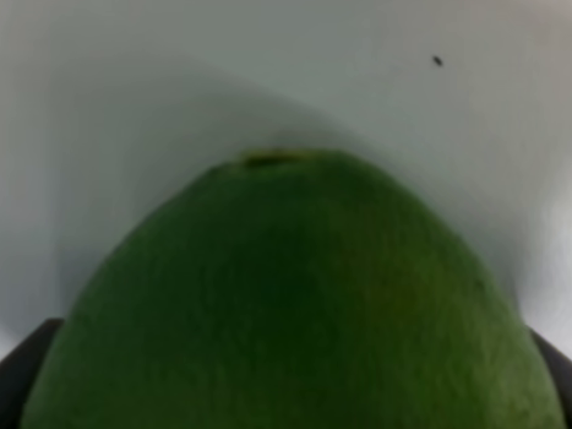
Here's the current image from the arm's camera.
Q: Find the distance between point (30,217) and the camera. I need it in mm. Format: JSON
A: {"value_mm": 117}
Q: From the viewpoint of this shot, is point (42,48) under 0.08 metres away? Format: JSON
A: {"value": false}
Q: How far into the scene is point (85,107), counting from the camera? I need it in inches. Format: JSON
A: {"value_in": 4.2}
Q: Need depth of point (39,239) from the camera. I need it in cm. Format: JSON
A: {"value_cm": 11.9}
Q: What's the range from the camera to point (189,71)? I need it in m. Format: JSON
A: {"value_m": 0.104}
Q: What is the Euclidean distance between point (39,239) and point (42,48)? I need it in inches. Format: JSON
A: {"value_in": 1.3}
